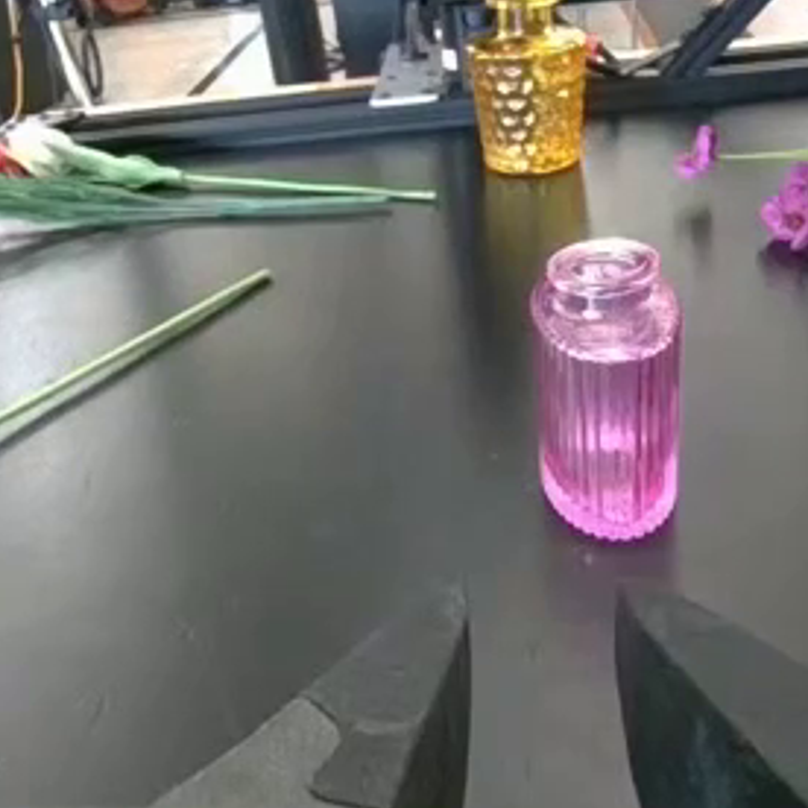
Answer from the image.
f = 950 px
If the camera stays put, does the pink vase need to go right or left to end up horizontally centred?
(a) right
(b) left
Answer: b
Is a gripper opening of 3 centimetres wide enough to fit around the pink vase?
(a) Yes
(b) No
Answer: b
